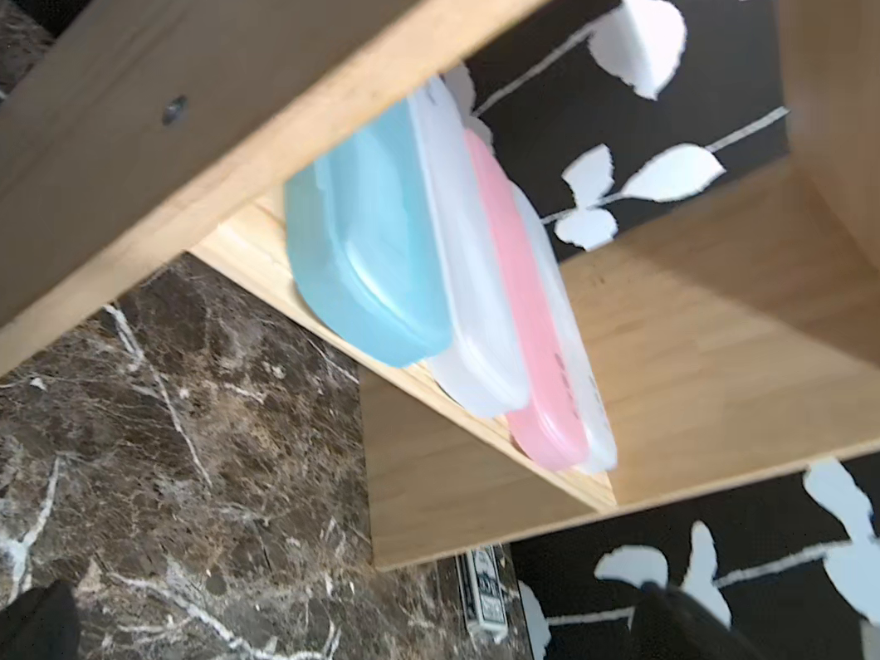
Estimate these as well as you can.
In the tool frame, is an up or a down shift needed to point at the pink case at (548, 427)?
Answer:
down
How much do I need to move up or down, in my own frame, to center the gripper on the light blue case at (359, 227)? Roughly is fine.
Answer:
up 3 centimeters
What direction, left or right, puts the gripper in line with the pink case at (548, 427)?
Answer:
right
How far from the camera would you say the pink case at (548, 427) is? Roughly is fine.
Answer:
27 centimeters
